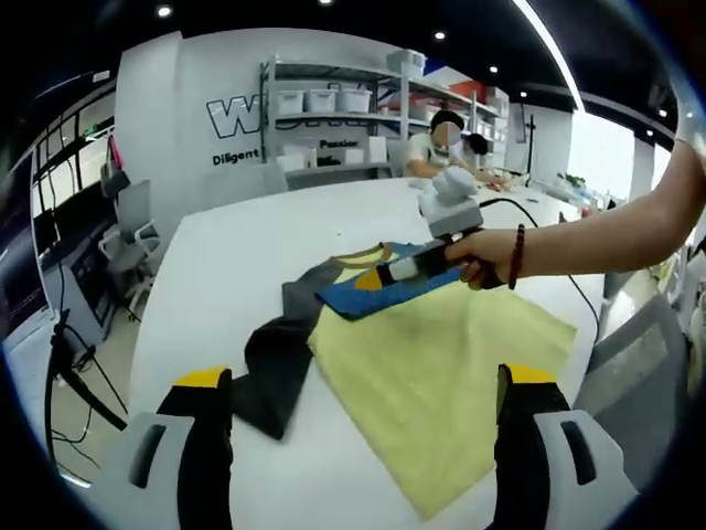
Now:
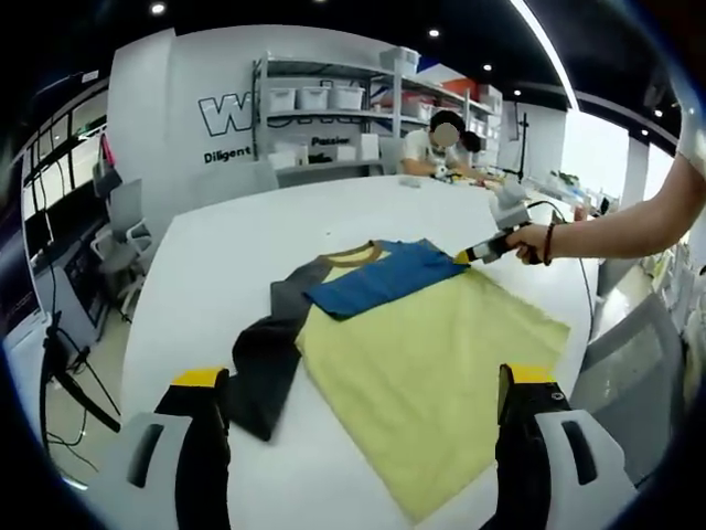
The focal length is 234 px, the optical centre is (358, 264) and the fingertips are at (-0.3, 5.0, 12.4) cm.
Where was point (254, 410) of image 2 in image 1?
[267, 407]
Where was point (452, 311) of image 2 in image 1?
[462, 313]
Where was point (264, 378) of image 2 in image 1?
[276, 376]
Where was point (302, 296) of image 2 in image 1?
[314, 297]
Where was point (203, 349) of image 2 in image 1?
[215, 348]
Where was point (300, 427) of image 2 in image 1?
[312, 425]
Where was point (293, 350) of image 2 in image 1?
[306, 350]
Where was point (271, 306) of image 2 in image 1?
[283, 306]
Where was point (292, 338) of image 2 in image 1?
[305, 338]
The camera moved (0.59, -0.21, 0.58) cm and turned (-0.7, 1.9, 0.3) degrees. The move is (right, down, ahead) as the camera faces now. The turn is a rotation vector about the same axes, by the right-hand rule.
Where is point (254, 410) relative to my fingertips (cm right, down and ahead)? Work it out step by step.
In image 1: (267, 407)
Lens distortion: too large to triangulate
Depth by eye ≈ 18.6 cm
Right of the camera ≈ -10.5 cm
Down from the camera ≈ 14.8 cm
Offset = (right, down, depth) − fingertips = (-10.5, 14.8, 18.6) − (-0.3, 5.0, 12.4) = (-10.2, 9.8, 6.2) cm
Between the fingers? no
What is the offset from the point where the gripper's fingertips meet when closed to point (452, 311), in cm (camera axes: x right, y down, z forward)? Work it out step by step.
In image 1: (462, 313)
Lens distortion: small
With the camera's turn undone = (462, 313) rotated by (0.7, -1.9, -0.3) degrees = (453, 309)
Parallax in y = 309 − 311 = -2 px, too small to triangulate
Depth by eye ≈ 33.2 cm
Right of the camera ≈ 14.5 cm
Down from the camera ≈ 7.3 cm
Offset = (right, down, depth) − fingertips = (14.5, 7.3, 33.2) − (-0.3, 5.0, 12.4) = (14.8, 2.3, 20.8) cm
Between the fingers? no
